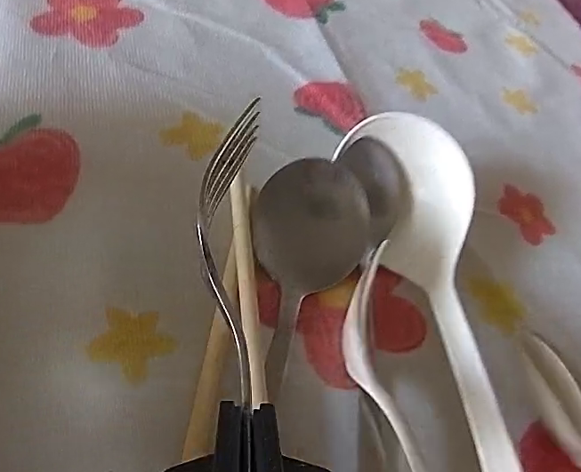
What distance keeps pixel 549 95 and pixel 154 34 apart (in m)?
0.265

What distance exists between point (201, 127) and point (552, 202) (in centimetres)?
18.8

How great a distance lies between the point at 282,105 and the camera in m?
0.245

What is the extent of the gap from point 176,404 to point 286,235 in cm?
6.9

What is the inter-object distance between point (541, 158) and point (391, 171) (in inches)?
5.39

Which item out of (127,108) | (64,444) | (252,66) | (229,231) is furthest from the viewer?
(252,66)

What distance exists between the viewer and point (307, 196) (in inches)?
7.61

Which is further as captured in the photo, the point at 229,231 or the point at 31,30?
the point at 31,30

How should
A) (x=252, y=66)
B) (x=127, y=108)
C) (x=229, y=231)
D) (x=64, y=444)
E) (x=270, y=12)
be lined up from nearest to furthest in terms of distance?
(x=64, y=444), (x=229, y=231), (x=127, y=108), (x=252, y=66), (x=270, y=12)

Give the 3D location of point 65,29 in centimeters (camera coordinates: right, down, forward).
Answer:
(-10.6, -10.2, 23.5)

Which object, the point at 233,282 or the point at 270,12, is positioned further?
the point at 270,12

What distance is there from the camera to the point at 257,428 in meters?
0.105

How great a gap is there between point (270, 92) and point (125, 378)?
0.149 m

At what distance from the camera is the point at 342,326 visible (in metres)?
0.189

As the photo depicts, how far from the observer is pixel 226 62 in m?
0.252

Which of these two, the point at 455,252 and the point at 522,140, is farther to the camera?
the point at 522,140

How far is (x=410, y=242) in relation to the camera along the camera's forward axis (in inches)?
8.23

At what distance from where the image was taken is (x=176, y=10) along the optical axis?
0.874 feet

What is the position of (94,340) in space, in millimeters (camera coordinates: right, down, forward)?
(-60, 32, 159)

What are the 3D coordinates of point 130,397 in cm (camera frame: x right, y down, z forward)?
(-4.7, 4.8, 15.3)

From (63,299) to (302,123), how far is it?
0.432ft

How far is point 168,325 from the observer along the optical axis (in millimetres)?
169

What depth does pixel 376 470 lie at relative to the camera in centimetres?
16.3
